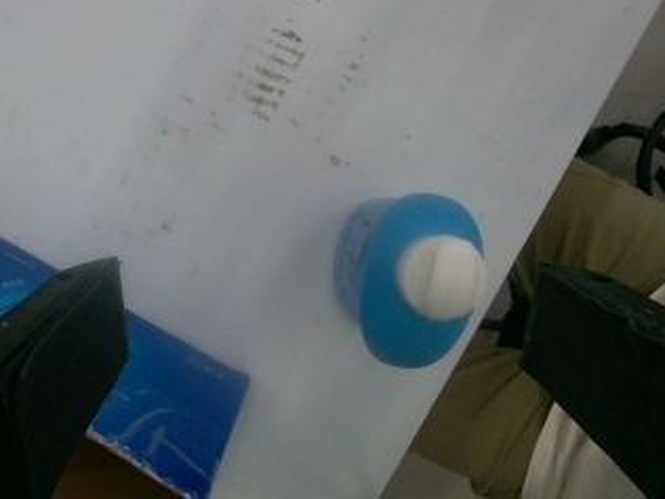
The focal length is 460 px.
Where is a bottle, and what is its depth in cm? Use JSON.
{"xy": [409, 278], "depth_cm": 17.8}
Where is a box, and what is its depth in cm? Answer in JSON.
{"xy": [165, 407], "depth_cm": 25.9}
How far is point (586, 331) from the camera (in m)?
0.079
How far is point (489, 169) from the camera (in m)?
0.357
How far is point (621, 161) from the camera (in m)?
1.005
